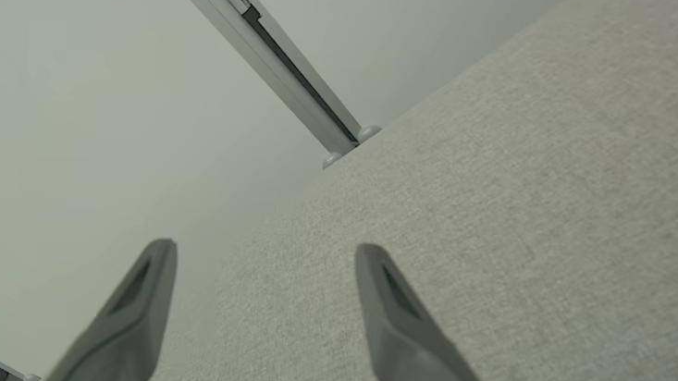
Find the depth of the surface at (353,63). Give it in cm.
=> 65.5 cm
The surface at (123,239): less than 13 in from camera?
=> nope
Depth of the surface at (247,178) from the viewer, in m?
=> 0.737 m
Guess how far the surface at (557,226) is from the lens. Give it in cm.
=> 21.7 cm
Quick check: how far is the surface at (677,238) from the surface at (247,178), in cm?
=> 62.0 cm
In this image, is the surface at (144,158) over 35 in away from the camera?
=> nope
